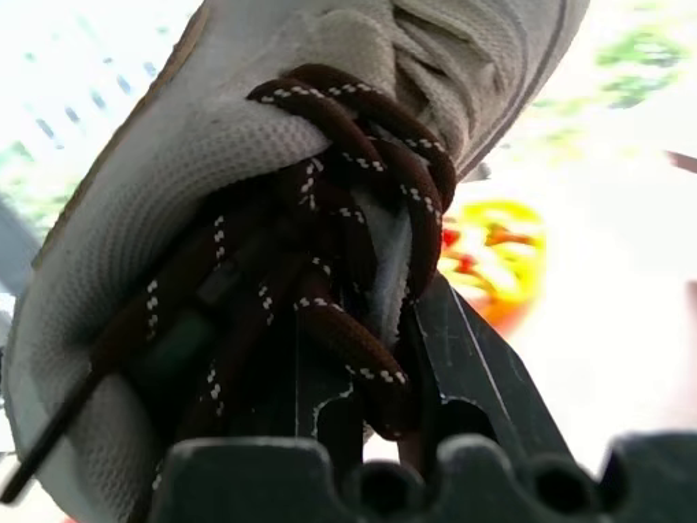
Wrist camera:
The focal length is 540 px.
Question: Let me know the depth of the surface at (404, 304). No need to be exact.
Answer: That's 76 millimetres.

Question: Let me know the depth of the surface at (171, 292). No need to be exact.
Answer: That's 71 millimetres.

Question: Let me know the depth of the surface at (140, 275). No need to be exact.
Answer: That's 75 millimetres.

Question: Let me know the depth of the surface at (133, 266). No need to be exact.
Answer: That's 73 millimetres.

Question: Let me know the depth of the surface at (529, 408). No need to be exact.
Answer: That's 63 millimetres.

Question: Let me know the depth of the surface at (533, 515). No need to be exact.
Answer: That's 46 millimetres.

